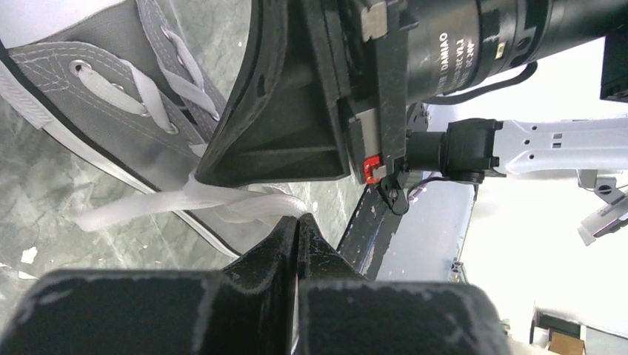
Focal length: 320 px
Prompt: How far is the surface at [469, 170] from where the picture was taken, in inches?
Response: 16.8 in

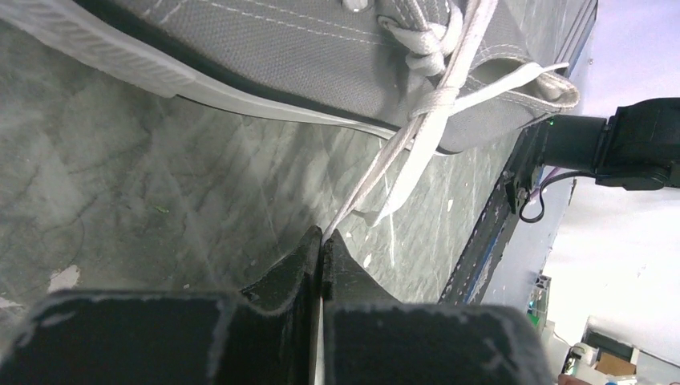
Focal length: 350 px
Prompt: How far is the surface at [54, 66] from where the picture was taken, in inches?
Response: 3.1 in

